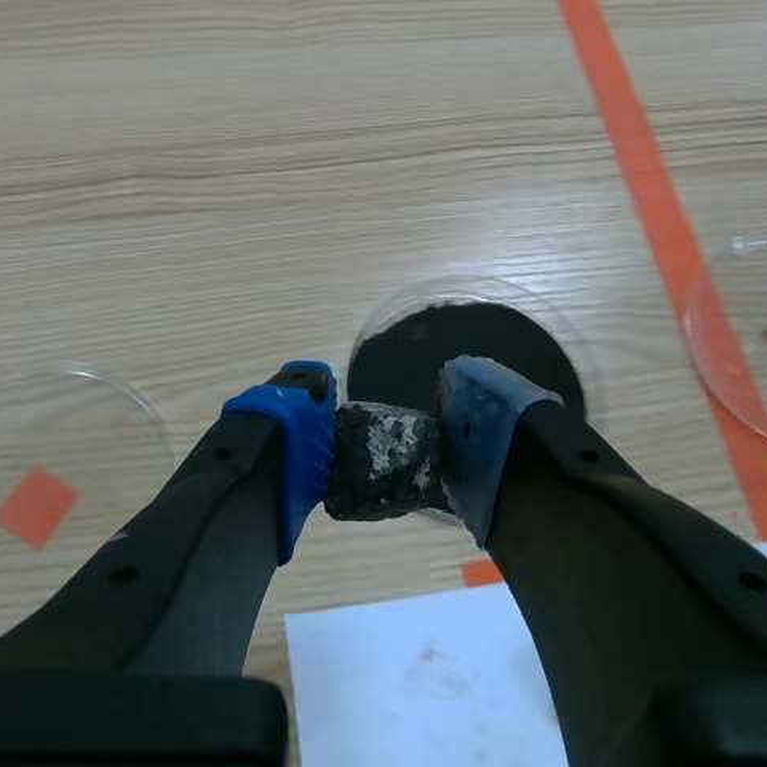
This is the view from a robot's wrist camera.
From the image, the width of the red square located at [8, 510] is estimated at 1.9 cm.
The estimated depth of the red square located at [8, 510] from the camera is 20.3 cm.
